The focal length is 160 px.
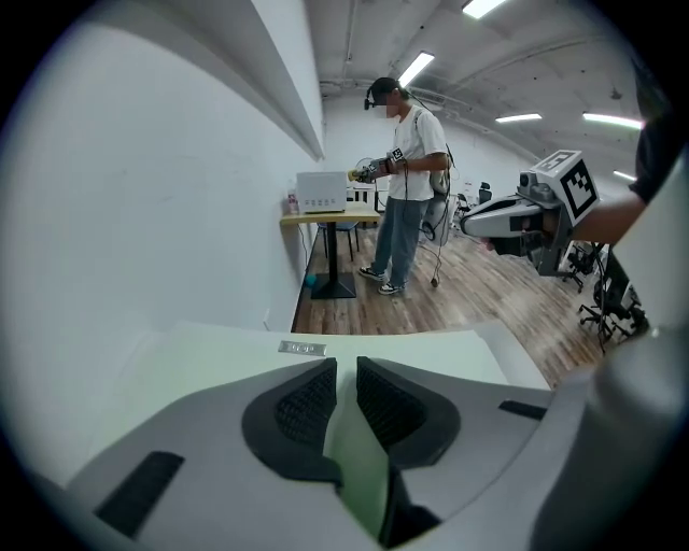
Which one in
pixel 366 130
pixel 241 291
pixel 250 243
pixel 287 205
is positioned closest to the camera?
pixel 241 291

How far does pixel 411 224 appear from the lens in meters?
1.17

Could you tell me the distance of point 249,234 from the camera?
1.930ft

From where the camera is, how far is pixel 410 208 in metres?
1.10

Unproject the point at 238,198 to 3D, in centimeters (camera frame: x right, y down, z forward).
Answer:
(-39.1, -28.7, 50.0)

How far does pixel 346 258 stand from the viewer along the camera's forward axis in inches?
83.02

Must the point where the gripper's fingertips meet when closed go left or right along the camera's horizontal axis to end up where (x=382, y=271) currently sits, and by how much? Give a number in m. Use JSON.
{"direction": "right", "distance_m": 0.380}

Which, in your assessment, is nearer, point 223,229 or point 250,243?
point 223,229

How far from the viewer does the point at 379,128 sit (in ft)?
10.49

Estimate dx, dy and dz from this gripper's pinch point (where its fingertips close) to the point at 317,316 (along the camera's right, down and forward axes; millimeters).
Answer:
(-235, 268, 1160)

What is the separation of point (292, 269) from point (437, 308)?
4.175ft

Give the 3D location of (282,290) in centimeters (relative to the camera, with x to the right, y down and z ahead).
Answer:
(-38.5, 8.1, 95.9)

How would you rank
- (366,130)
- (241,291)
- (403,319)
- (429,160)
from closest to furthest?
1. (241,291)
2. (429,160)
3. (403,319)
4. (366,130)

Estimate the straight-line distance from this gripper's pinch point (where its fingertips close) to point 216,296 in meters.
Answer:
0.47

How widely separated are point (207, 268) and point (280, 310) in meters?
0.58

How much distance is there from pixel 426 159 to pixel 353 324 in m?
1.27

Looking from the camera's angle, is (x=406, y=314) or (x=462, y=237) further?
(x=462, y=237)

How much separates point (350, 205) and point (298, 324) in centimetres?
104.8

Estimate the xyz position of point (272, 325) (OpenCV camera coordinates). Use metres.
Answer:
(-0.368, 0.247, 0.769)

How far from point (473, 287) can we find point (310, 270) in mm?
1850

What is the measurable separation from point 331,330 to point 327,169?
167.02 inches

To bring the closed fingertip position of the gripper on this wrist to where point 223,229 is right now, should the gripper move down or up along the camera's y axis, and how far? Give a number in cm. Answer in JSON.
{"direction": "up", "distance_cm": 20.0}

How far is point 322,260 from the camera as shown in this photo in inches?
80.00

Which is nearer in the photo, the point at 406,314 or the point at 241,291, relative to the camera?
the point at 241,291

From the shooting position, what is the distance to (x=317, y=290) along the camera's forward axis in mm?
1520

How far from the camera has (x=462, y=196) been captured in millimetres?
3944

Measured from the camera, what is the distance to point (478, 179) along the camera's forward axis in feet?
12.35
